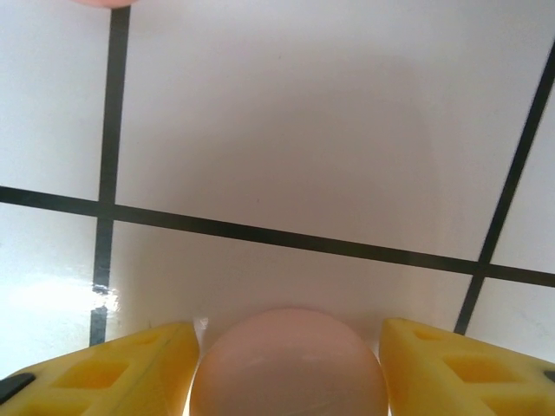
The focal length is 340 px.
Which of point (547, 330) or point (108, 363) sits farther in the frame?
point (547, 330)

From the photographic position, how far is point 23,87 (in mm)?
74

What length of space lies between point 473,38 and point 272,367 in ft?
0.289

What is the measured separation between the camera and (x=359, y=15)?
0.247ft

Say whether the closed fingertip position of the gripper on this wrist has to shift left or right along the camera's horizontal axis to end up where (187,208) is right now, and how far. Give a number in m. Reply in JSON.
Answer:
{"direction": "left", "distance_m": 0.024}

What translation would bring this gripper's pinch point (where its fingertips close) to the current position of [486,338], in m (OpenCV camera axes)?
(0.059, 0.003, 0.006)

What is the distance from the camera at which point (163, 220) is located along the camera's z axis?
84 mm

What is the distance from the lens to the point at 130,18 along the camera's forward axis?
72mm

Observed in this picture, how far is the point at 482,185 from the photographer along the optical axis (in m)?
0.087

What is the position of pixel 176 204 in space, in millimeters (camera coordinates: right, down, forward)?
(-24, -2, 83)

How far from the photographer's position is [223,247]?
0.086 metres

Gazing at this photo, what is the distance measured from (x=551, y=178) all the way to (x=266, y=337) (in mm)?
83

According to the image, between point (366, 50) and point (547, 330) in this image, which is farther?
point (547, 330)

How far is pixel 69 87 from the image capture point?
0.075 metres

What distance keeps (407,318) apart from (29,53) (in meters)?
0.112

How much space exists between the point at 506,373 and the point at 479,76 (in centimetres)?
6.5

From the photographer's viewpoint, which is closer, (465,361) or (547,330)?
(465,361)

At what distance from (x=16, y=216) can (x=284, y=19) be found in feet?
0.253

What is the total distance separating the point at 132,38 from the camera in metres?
0.073

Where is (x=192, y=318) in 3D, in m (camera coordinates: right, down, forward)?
(-0.023, 0.028, 0.091)

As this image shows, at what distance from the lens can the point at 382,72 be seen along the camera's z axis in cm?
7.9

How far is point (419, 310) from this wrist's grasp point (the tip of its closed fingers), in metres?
0.038

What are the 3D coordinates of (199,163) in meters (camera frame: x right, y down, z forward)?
(-0.018, -0.011, 0.081)
